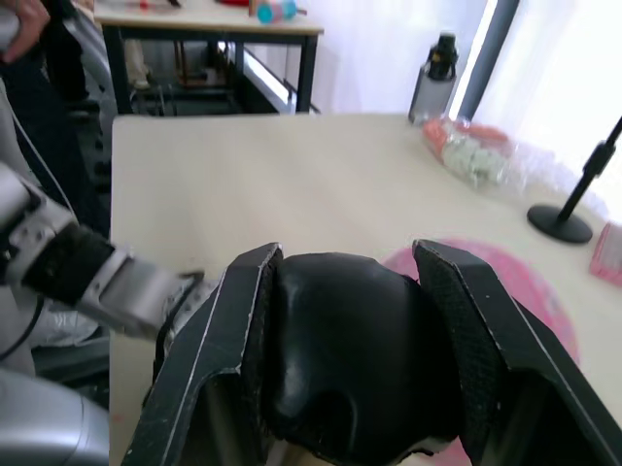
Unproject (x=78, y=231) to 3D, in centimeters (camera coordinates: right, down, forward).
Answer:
(-19.0, 0.1, 30.3)

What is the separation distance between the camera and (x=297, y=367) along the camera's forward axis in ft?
0.222

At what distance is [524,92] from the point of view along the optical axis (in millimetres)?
935

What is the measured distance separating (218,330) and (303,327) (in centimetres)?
1.7

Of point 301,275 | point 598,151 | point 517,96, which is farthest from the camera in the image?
point 517,96

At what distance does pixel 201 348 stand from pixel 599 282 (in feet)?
2.168

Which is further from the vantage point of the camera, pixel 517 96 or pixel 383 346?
pixel 517 96

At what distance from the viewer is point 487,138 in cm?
78.3

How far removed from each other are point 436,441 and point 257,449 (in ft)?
0.105

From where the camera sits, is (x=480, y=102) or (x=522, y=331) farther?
(x=480, y=102)

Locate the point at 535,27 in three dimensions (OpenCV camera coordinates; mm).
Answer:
(531, -482, 888)

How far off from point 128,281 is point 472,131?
2.430ft

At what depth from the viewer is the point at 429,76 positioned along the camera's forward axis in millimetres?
888

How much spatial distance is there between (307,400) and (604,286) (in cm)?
64.4

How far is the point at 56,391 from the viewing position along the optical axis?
1.532 ft

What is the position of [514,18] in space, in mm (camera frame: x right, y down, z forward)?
(509, -533, 941)

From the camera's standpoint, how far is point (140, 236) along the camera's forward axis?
50.7 centimetres

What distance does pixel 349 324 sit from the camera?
2.84 inches

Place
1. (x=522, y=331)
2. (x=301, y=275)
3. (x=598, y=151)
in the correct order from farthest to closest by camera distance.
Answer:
(x=598, y=151)
(x=301, y=275)
(x=522, y=331)

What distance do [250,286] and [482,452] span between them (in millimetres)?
49

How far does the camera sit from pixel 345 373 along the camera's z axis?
0.066 metres

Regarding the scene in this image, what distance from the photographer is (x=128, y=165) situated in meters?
0.648
